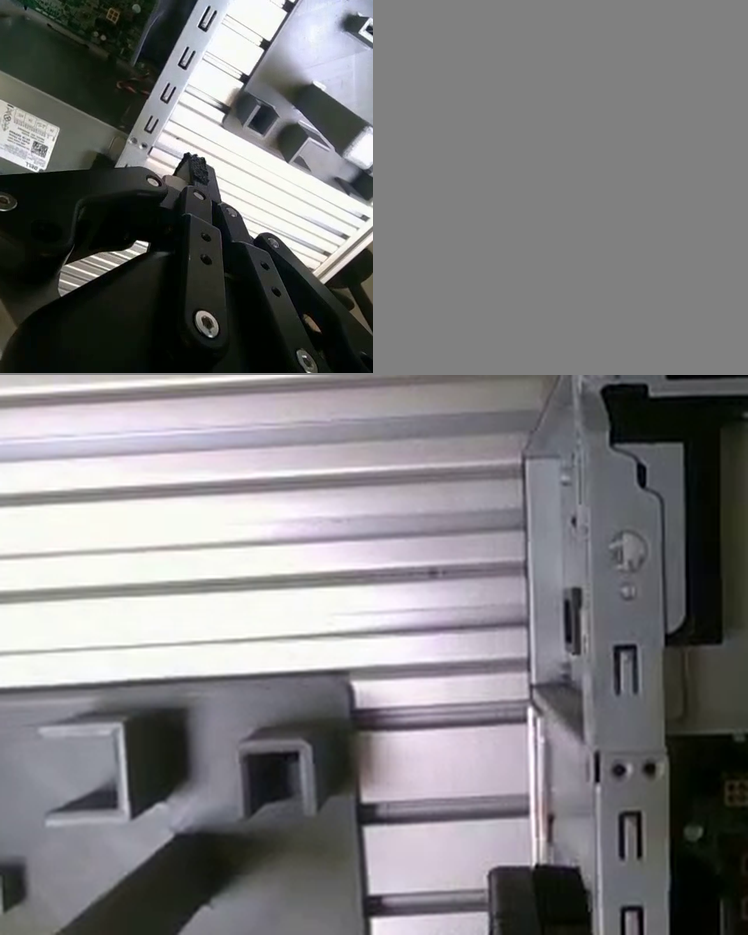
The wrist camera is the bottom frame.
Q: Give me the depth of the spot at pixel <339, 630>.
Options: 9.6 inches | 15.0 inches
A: 15.0 inches
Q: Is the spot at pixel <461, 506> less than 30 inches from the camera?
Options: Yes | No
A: Yes
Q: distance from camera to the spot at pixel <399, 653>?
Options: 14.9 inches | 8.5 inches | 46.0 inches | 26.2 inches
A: 14.9 inches
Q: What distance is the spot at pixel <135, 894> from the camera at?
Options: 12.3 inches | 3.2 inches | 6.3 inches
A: 12.3 inches
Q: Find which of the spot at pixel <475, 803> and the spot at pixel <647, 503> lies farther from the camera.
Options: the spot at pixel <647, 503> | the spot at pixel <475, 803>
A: the spot at pixel <475, 803>
